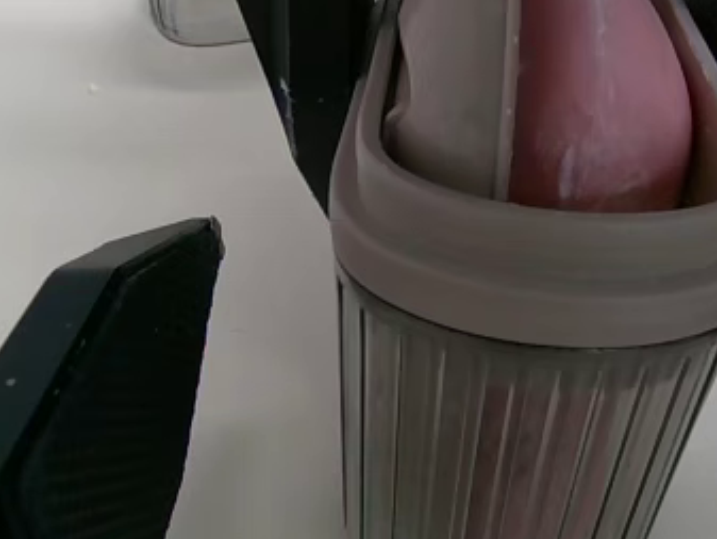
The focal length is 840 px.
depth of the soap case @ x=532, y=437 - 0.080 m
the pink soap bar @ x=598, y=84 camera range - 0.075 m
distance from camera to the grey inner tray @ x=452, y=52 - 0.079 m
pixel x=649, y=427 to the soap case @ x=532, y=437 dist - 0.013 m
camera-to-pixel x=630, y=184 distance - 0.075 m
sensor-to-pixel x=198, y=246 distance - 0.093 m
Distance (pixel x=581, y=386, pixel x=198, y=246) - 0.044 m
